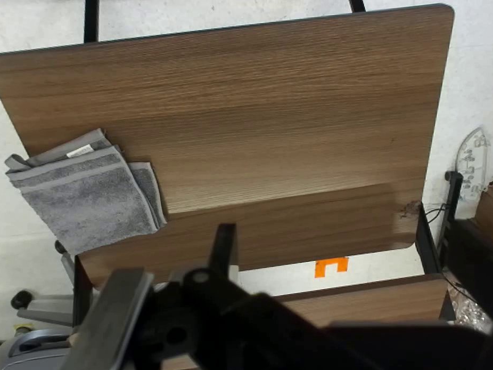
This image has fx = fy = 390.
For the towel @ (87,200), the width is eighteen centimetres.
The straight-line distance between the tabletop @ (268,107) and the towel @ (87,200) is thirty centimetres.
